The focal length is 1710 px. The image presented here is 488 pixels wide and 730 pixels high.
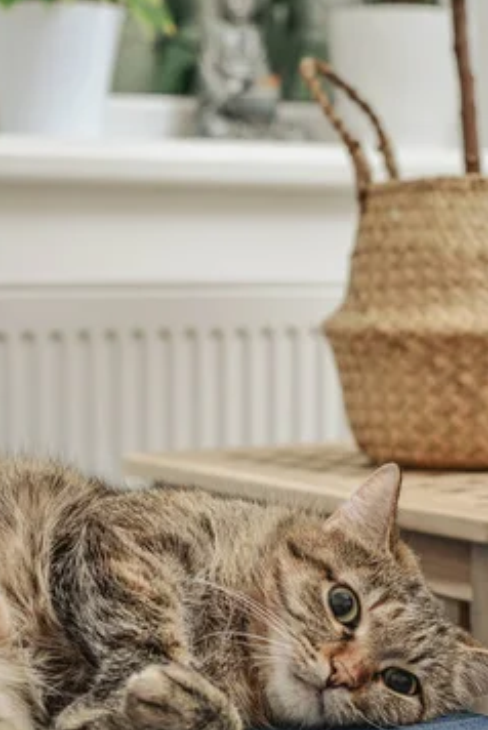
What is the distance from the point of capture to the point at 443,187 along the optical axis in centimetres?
174

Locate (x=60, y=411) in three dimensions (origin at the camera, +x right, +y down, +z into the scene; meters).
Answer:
(-0.25, 0.06, 2.36)

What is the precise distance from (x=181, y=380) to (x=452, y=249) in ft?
2.59

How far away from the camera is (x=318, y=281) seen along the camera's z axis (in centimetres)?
256

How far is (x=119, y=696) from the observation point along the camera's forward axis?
1187 millimetres

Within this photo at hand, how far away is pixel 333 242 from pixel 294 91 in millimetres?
311

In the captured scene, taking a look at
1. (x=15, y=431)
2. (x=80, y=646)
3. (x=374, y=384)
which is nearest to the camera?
(x=80, y=646)

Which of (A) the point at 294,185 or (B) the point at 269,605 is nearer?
(B) the point at 269,605

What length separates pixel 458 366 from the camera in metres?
1.71

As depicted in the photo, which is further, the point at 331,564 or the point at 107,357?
the point at 107,357

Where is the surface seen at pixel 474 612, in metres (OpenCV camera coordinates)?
(0.20, 0.21, 1.45)

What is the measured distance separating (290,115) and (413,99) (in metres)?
0.20

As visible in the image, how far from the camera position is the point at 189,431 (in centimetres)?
247

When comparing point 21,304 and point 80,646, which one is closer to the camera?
point 80,646

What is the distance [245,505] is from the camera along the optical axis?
145 centimetres

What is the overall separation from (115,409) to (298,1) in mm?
791

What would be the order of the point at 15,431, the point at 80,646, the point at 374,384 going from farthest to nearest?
the point at 15,431
the point at 374,384
the point at 80,646

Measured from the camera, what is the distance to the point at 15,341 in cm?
233

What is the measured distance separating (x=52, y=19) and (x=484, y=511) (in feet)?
3.87

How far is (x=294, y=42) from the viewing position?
9.12ft

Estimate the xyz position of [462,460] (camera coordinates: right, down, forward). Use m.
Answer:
(0.22, 0.10, 1.75)

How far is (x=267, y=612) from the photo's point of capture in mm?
1312

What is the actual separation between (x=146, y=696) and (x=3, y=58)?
4.70 ft
